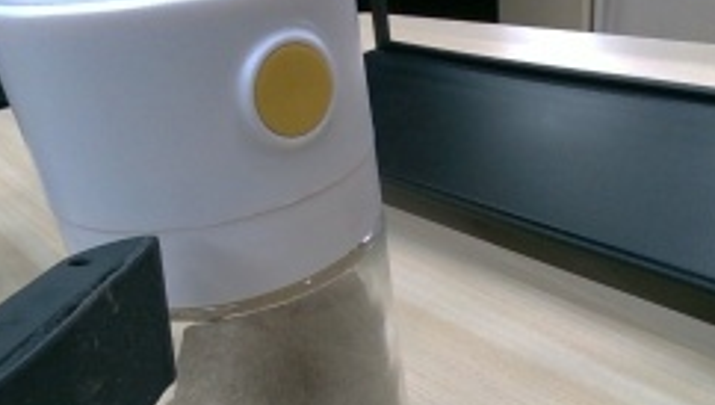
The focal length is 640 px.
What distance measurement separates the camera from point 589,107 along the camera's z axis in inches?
14.33

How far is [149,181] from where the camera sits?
95mm

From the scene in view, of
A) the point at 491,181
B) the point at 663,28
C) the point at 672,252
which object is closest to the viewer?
the point at 672,252

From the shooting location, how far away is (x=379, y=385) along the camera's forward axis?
0.432 feet

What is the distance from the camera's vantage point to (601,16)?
62.43 inches

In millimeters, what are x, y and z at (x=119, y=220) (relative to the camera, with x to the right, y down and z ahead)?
(-35, 3, 99)

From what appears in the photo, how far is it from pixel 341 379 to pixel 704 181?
218 millimetres

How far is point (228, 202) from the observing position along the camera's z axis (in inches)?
3.84

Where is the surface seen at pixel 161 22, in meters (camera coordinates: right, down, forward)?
(-0.025, -0.023, 0.085)

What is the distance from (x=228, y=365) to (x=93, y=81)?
0.051 metres

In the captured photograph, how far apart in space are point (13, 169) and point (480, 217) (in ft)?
0.955

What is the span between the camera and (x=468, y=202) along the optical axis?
27.6cm

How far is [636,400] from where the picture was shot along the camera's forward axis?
0.569ft

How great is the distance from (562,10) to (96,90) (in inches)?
67.58

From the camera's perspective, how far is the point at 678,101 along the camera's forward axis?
0.358 meters

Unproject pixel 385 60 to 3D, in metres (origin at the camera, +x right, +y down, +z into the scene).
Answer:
(0.023, -0.111, 0.503)

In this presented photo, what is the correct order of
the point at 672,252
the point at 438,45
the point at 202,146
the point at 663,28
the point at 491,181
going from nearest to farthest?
the point at 202,146 → the point at 672,252 → the point at 491,181 → the point at 438,45 → the point at 663,28

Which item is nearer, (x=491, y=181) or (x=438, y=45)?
(x=491, y=181)

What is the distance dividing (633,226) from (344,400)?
0.165 metres

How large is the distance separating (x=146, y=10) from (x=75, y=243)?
1.41 inches

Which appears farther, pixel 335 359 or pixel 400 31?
pixel 400 31

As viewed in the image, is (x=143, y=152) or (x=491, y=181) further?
(x=491, y=181)

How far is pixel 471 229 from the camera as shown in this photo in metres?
0.270
